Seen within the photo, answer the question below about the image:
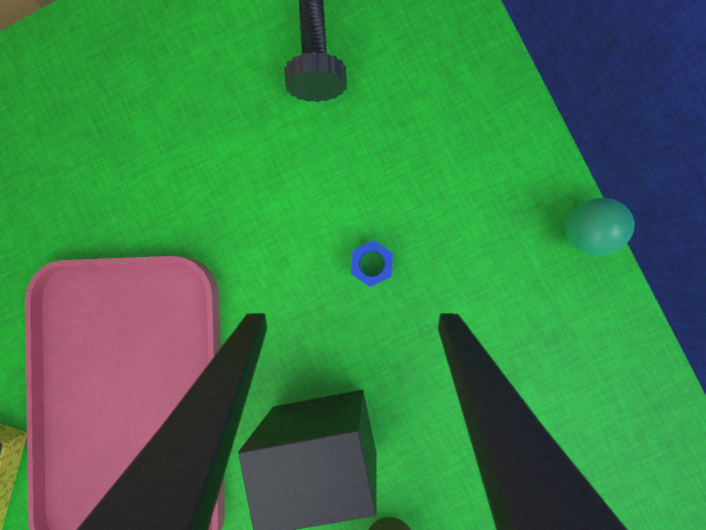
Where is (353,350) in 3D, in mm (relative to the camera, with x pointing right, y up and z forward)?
(0, -71, 307)

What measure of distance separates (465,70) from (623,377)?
0.912 ft

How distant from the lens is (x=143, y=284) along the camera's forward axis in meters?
0.316

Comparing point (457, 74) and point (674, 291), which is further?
point (674, 291)

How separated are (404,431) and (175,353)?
203 mm

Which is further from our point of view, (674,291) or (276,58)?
(674,291)

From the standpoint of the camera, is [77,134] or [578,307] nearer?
[578,307]

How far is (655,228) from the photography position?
0.567 m

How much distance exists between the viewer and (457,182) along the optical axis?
0.304 meters

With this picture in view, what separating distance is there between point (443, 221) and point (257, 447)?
21.4cm

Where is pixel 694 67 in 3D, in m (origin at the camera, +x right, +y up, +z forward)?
(0.377, 0.218, 0.408)

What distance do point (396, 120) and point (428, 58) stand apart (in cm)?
5.8

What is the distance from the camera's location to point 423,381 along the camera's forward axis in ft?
0.994

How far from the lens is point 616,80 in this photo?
20.20 inches

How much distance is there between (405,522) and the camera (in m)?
0.302

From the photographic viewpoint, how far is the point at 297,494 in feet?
0.748

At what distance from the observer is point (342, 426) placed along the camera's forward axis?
237 millimetres
